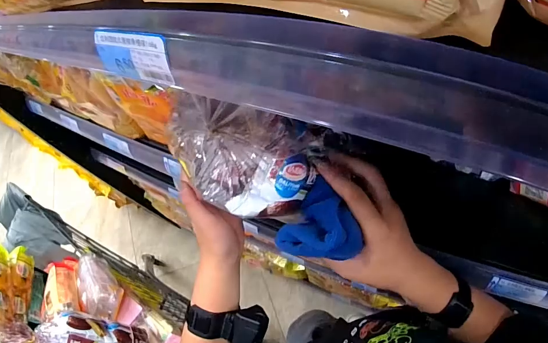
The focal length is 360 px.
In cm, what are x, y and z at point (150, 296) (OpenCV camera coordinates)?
(-33.9, 35.7, 91.5)

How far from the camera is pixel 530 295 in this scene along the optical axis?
1.077 feet

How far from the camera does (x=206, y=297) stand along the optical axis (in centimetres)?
37.2

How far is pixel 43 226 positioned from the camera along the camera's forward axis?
885 millimetres

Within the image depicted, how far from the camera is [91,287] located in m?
0.626

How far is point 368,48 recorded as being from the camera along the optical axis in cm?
13.7

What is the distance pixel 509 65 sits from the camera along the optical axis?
107mm

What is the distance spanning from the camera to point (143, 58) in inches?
8.20

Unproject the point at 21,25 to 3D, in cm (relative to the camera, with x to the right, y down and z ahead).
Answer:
(-26.2, -14.8, 27.8)

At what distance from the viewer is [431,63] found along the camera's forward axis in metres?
0.123

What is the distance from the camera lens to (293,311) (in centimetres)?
138.9

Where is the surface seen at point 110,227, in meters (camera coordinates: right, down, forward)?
(-0.879, 0.320, 1.779)
